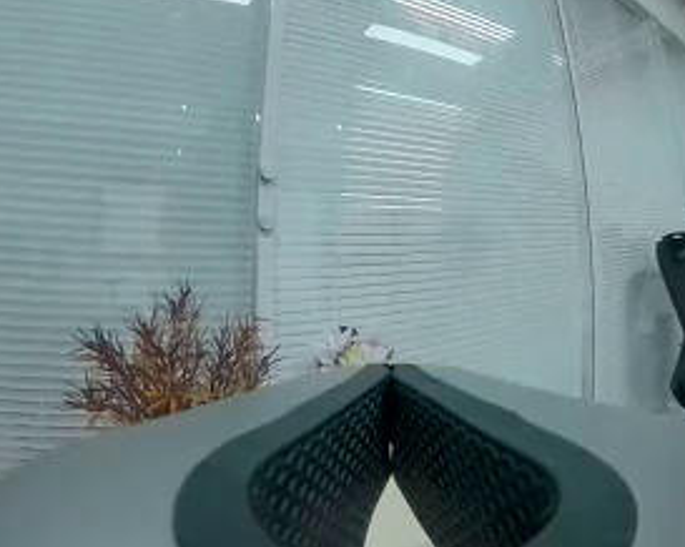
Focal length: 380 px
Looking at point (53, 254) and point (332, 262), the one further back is point (332, 262).
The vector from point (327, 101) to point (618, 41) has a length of 1569 millimeters.
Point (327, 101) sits 752 millimeters from the camera.
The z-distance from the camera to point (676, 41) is 1625 millimeters.
